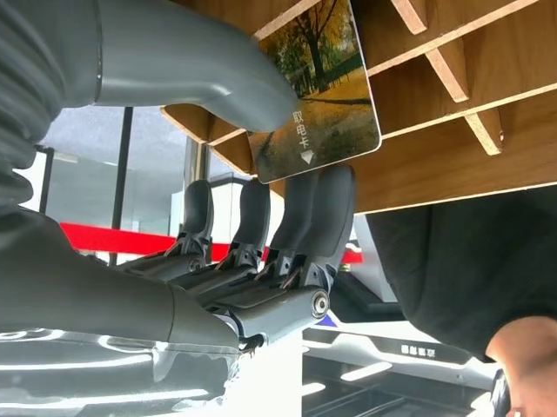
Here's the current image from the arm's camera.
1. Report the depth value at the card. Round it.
12 centimetres.
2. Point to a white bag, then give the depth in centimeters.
Not found.
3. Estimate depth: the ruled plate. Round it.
Not in view.
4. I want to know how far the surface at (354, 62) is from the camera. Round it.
11 centimetres.
